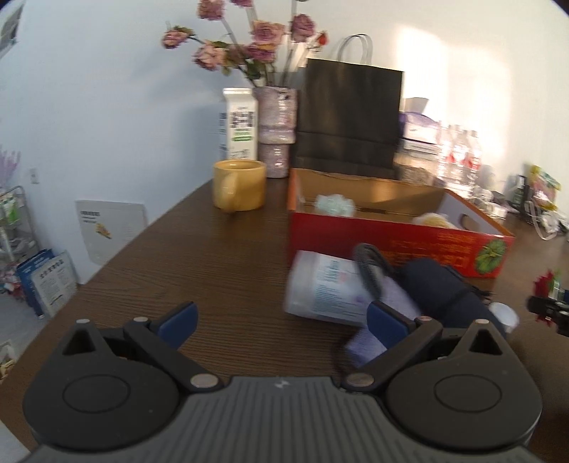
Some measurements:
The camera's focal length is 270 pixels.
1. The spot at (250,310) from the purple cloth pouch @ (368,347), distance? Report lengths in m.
Somewhere around 0.136 meters.
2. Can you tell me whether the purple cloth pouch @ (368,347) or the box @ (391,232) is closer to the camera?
That would be the purple cloth pouch.
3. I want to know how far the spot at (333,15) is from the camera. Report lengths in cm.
Close to 54.5 centimeters.
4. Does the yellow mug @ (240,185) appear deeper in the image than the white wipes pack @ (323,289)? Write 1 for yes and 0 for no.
1
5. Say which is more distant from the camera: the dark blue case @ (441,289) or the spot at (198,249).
I'd go with the spot at (198,249).
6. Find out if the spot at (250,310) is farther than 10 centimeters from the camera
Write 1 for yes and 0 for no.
1
